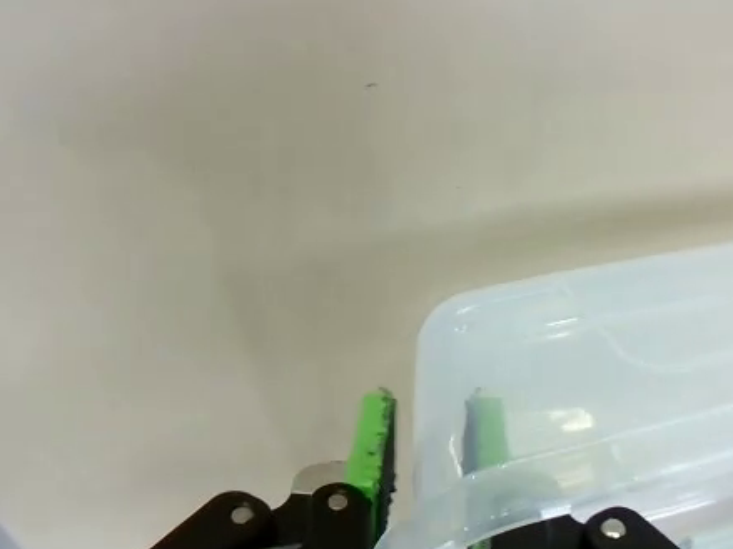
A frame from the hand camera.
pixel column 411, row 361 z-depth	214 millimetres
straight-line distance pixel column 351, row 0 to pixel column 411, row 361	124 millimetres
camera proximity pixel column 284, row 356 vs pixel column 348, row 97	pixel column 348, row 97
pixel column 343, row 227 or pixel column 351, row 0 in front	pixel column 351, row 0
